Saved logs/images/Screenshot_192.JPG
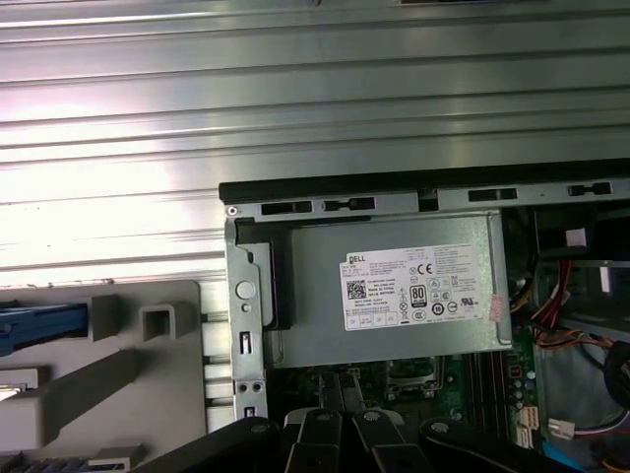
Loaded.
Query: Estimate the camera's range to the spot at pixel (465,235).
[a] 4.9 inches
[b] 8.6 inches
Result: b
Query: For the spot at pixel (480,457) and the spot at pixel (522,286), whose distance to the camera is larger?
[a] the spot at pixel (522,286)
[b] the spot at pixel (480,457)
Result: a
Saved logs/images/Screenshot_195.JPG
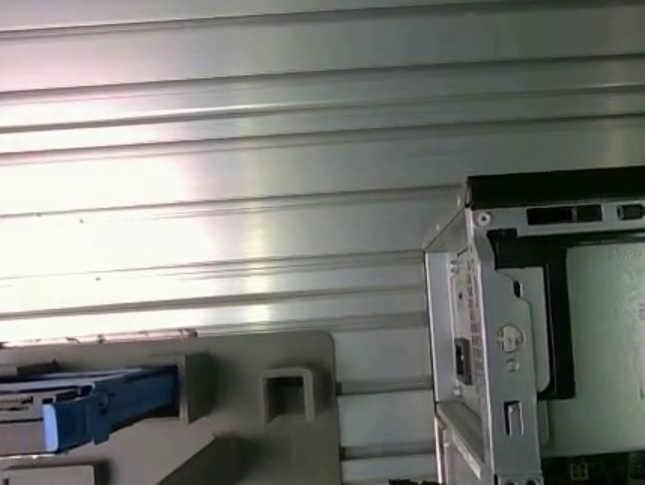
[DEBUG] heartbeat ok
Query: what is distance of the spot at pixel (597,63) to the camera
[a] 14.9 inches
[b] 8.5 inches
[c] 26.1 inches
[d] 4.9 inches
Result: a
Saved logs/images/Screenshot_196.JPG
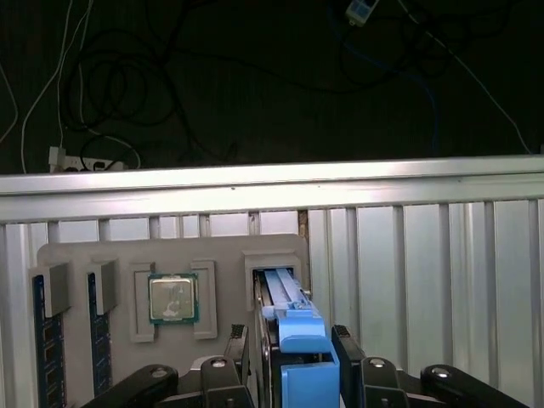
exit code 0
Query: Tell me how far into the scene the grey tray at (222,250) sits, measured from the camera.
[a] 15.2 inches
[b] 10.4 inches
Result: b
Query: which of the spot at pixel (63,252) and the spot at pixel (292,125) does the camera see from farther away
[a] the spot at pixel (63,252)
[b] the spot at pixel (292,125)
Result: b
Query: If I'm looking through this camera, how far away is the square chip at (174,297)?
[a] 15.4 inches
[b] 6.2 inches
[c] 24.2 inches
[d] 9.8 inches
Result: d
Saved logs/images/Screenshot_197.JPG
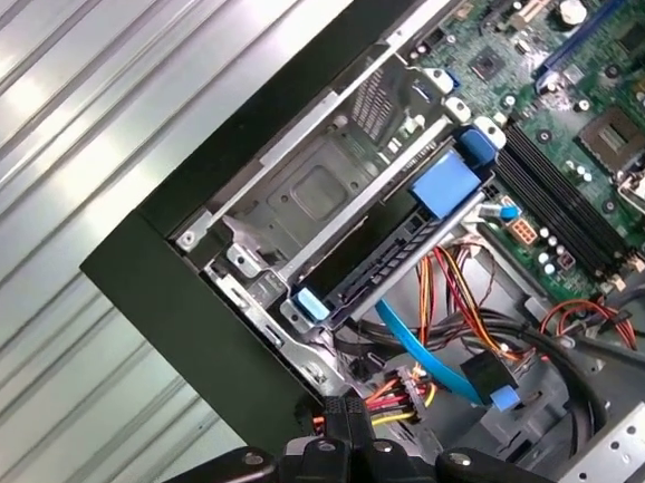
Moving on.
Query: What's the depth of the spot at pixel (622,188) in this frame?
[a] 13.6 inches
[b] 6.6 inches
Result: a
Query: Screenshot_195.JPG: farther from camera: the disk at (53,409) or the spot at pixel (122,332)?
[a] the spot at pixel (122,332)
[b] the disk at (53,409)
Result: a
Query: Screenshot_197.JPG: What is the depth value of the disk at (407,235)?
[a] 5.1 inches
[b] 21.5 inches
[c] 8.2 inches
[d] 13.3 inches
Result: c
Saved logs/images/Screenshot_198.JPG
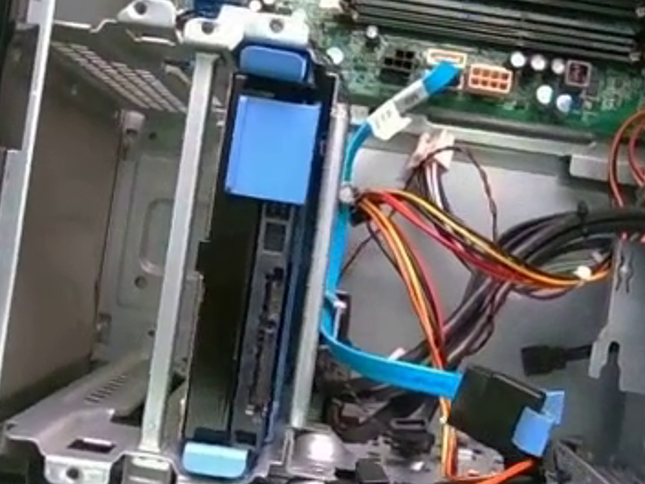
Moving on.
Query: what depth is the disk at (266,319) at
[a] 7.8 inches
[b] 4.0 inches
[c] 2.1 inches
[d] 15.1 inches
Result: a
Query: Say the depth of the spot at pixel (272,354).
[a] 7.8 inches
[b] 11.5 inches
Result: a
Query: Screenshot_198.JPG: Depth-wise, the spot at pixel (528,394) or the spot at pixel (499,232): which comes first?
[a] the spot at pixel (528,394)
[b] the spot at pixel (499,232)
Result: a
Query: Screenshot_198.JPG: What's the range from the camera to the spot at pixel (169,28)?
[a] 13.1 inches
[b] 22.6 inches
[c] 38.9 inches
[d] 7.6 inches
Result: d
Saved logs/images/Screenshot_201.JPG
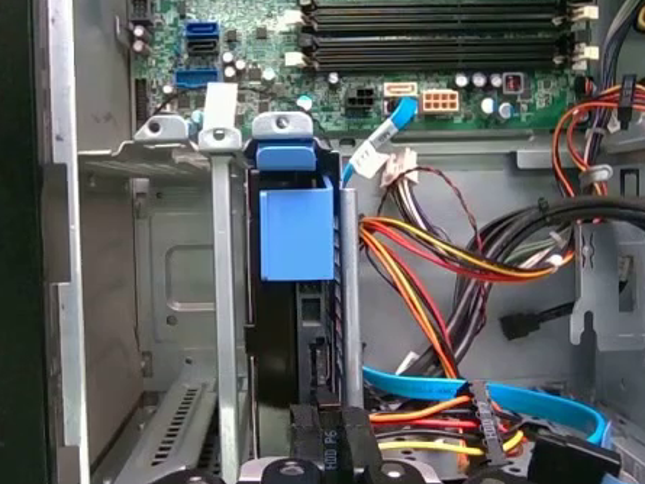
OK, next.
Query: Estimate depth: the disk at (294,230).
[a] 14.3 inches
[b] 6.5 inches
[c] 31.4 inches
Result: b
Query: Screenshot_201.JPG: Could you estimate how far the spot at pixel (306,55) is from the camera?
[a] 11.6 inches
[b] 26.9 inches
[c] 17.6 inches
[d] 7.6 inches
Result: a
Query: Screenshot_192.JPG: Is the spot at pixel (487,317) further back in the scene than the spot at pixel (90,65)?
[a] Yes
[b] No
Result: b
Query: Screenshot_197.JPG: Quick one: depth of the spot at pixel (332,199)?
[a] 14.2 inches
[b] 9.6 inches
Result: a
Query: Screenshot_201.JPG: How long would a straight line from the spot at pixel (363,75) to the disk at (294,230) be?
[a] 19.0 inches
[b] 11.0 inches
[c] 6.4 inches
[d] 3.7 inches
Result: c
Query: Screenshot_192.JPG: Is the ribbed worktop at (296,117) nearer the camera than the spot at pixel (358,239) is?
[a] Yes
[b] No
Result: b
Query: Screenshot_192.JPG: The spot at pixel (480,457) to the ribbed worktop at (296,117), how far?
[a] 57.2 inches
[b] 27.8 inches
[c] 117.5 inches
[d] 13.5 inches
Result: d
